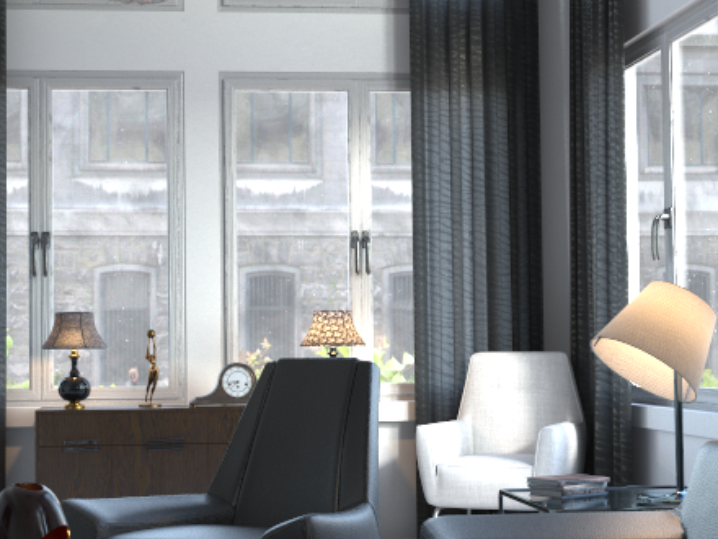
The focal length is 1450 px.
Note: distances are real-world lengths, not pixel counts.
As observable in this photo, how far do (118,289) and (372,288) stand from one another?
1138 mm

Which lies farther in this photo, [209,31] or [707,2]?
[209,31]

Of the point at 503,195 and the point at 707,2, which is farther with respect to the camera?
the point at 503,195

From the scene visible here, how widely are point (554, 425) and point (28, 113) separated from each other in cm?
264

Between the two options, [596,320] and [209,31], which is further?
[209,31]

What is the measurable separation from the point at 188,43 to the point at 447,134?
48.3 inches

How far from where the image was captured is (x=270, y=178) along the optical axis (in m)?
6.48

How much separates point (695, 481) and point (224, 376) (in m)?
2.93

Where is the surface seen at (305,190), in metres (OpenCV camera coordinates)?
(-0.24, -0.36, 6.50)

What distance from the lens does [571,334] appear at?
631cm

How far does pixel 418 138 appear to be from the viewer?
6.42m

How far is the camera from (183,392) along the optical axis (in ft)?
20.9

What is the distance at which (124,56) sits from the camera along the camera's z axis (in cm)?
639

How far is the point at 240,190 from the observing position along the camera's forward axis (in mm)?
6457

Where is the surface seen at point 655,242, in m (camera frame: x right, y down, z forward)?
(1.18, -0.11, 5.86)

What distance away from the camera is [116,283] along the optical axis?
6355 mm

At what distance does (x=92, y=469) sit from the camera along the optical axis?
228 inches

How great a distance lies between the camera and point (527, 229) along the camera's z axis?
6.54 metres

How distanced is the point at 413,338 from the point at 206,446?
3.84 feet

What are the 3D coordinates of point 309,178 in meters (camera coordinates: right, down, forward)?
(-0.23, -0.41, 6.51)

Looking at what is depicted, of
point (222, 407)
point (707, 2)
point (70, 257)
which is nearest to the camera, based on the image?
point (707, 2)

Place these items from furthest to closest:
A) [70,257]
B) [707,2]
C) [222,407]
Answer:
[70,257], [222,407], [707,2]

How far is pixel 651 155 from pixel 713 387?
109cm
